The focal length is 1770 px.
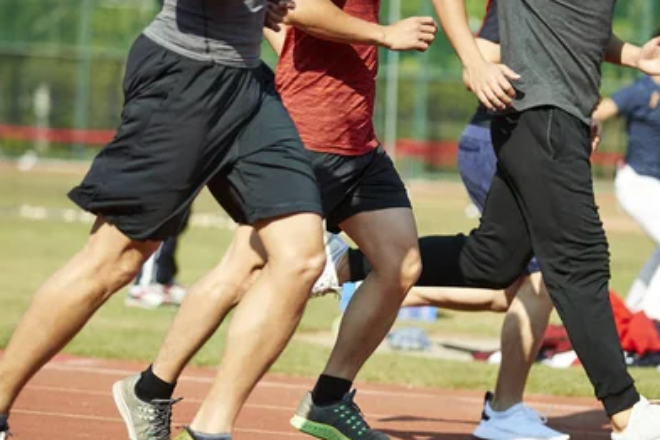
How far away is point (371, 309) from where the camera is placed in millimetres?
7242

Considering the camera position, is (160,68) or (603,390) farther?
(603,390)

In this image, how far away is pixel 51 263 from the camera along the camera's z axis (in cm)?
1774

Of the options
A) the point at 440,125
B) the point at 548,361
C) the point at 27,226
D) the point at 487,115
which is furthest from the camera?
the point at 440,125

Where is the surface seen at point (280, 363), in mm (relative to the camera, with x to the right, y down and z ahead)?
(-300, 866, 10725)

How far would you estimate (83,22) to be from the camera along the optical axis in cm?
3990

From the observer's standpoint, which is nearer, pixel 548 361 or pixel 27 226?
pixel 548 361

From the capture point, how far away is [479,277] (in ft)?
24.4

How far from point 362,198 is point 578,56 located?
3.48ft

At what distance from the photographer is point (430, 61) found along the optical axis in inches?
1714

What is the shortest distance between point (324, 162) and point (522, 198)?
2.88ft

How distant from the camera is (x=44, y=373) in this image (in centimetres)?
967

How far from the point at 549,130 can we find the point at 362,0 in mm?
920

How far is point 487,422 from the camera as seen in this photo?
8.03m

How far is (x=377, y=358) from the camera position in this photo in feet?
37.2

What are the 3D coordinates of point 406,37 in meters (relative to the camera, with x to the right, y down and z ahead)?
(0.27, -0.64, 6.25)

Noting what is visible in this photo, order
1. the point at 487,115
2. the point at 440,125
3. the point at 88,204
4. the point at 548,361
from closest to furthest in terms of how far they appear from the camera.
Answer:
the point at 88,204 → the point at 487,115 → the point at 548,361 → the point at 440,125

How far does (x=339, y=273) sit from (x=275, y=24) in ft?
5.46

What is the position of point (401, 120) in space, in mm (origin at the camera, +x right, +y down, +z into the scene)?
(1910, -2651, 47256)

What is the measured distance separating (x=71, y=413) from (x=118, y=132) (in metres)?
2.74

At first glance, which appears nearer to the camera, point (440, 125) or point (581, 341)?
point (581, 341)

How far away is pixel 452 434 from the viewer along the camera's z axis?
27.0ft

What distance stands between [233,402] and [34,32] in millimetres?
34536
